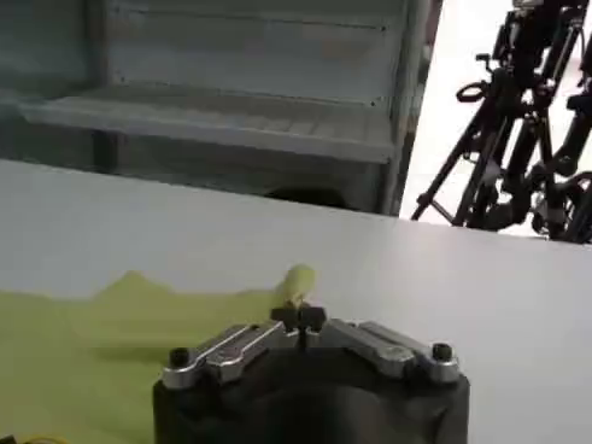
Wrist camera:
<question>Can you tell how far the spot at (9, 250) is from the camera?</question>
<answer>300 mm</answer>
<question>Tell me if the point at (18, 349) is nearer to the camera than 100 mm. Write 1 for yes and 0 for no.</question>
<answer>0</answer>
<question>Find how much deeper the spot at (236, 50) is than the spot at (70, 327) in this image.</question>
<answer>935 mm</answer>
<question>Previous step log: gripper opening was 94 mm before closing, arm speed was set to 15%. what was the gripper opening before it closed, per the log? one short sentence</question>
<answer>The gripper opening was 94 mm before closing.</answer>
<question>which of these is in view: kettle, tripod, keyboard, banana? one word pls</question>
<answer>Tripod</answer>
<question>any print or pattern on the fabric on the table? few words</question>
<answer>No, plain yellow-green</answer>
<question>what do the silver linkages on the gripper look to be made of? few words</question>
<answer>Metal, by the look</answer>
